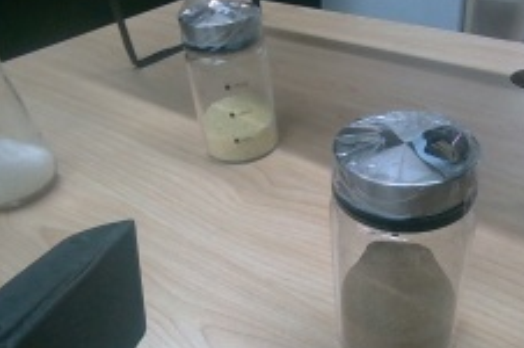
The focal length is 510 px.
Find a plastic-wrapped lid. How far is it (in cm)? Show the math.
Location: (406, 154)
Endpoints: (335, 171), (474, 171)
Size in the image = 474 - 335 = 139 px
Actual size ~ 5.4 cm
Depth = focal length * actual size / size in the image = 510 * 5.4 / 139 = 19.8 cm
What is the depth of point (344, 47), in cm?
63.2
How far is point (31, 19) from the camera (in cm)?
78.3
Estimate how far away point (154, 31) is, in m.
0.732
